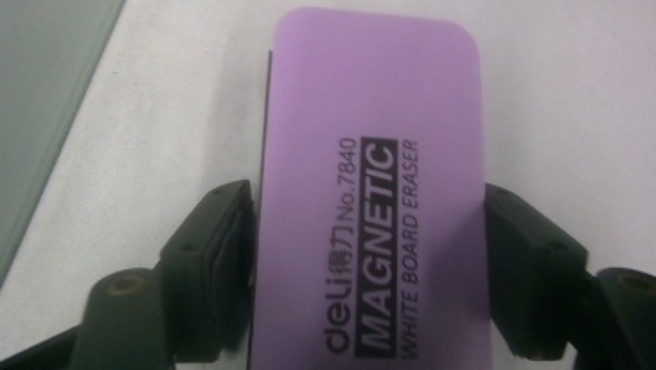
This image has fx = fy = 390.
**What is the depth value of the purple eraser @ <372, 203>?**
7.5 cm.

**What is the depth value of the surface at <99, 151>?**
10.7 cm.

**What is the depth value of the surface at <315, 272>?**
7.1 cm.

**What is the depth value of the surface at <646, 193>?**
13.0 cm.

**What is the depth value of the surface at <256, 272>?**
7.1 cm.

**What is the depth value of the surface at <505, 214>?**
7.5 cm.

